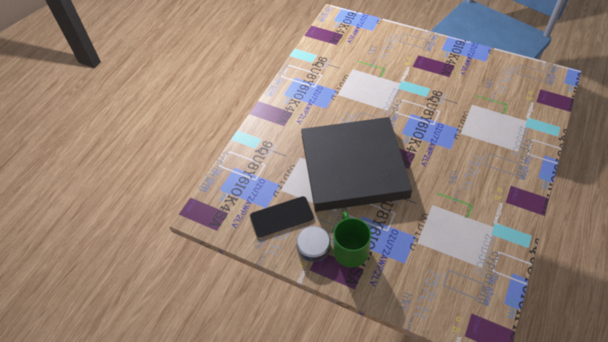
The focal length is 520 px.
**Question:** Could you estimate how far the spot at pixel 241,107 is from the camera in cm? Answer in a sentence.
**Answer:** It's roughly 272 cm from the lens.

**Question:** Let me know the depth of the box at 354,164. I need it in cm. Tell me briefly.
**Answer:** Around 138 cm.

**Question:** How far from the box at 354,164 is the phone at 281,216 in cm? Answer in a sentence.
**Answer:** I get 24 cm.

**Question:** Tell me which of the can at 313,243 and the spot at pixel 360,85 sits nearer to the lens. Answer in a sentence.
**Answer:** I'd say the can at 313,243.

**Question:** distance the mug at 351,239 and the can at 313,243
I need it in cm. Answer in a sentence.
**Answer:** The distance is about 10 cm.

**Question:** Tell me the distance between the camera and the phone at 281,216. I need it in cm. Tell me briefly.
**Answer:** About 134 cm.

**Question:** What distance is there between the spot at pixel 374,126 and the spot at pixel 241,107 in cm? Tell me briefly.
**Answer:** Estimated: 139 cm.

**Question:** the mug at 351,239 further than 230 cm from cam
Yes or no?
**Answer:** no

